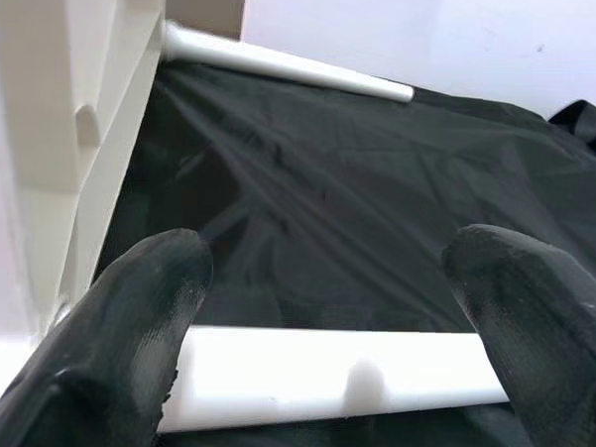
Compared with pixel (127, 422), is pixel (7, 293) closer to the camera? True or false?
False.

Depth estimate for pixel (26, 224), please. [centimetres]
That's 10.4 centimeters.

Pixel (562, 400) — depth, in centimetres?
It's roughly 6.3 centimeters from the lens.

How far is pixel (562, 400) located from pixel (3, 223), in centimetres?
I'd say 12.3 centimeters.

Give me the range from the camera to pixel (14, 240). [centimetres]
Its depth is about 10.2 centimeters.

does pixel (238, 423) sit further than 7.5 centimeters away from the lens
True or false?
True.

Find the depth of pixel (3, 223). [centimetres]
About 9.8 centimeters from the camera.

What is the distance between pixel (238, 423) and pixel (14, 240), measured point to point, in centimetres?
Straight line: 10.2 centimeters.

